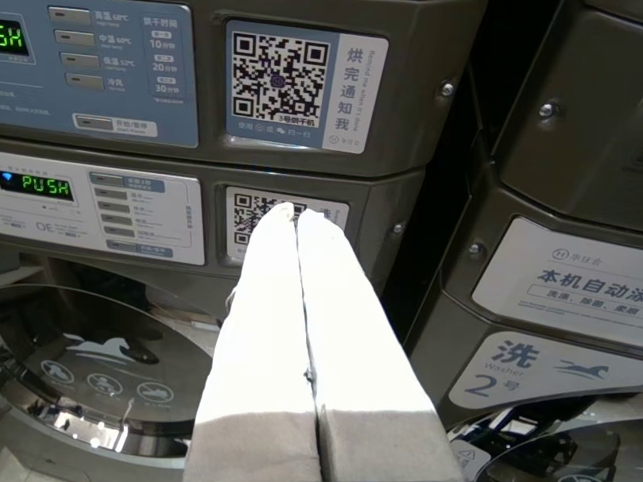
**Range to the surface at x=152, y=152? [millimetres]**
380mm.

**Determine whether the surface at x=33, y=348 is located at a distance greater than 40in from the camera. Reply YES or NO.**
NO.

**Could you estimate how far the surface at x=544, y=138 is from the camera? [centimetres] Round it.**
Maybe 38cm.

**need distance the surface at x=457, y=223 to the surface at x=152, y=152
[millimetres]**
They're about 266mm apart.

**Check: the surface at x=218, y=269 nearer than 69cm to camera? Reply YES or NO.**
YES.

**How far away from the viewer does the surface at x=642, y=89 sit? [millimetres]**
It's roughly 323mm from the lens.

